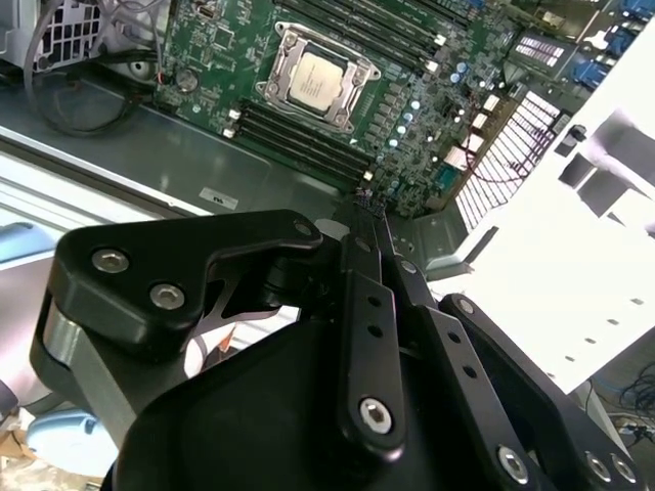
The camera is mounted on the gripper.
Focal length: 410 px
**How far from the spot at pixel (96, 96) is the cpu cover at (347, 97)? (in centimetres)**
23.4 centimetres

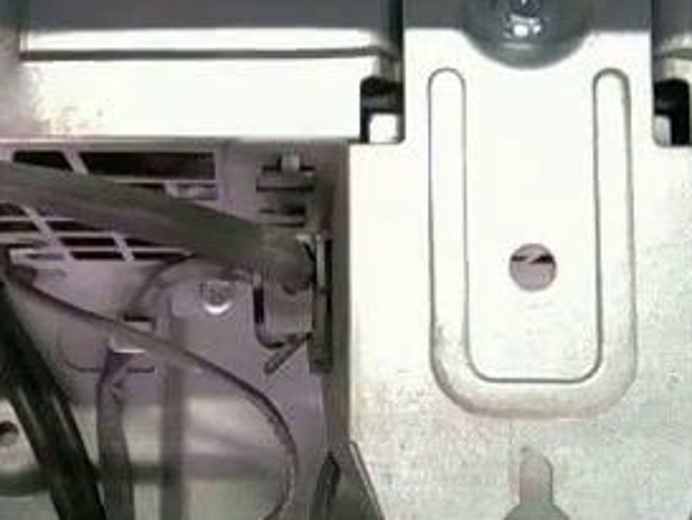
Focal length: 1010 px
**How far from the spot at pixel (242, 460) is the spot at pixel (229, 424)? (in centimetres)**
0.8 centimetres

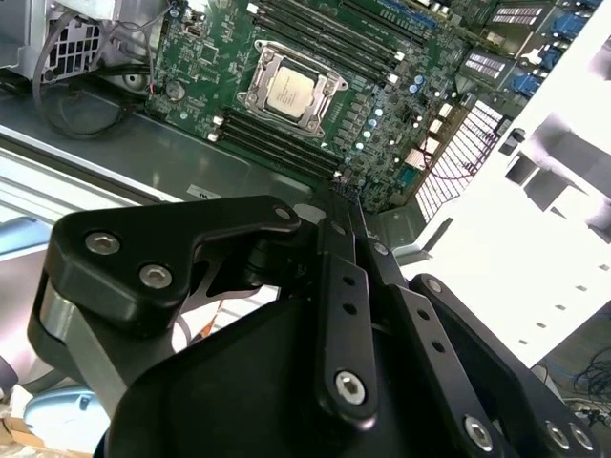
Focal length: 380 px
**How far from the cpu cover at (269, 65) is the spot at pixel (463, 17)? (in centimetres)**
18.9 centimetres

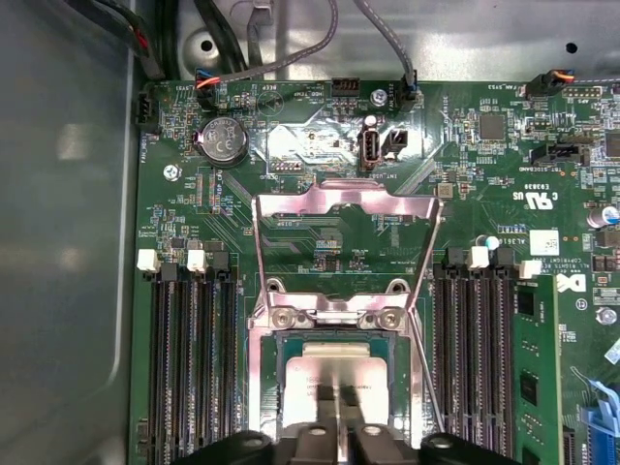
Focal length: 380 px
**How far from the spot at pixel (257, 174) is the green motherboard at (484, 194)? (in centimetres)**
10.4 centimetres

